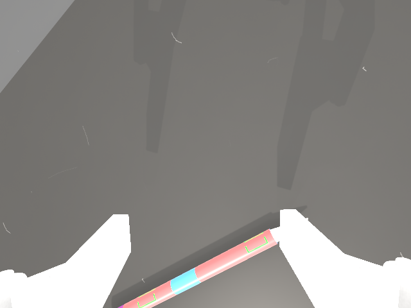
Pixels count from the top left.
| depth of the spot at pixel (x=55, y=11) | 0.182 m |
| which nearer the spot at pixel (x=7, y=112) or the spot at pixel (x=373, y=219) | The spot at pixel (x=373, y=219) |
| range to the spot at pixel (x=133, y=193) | 0.166 m |
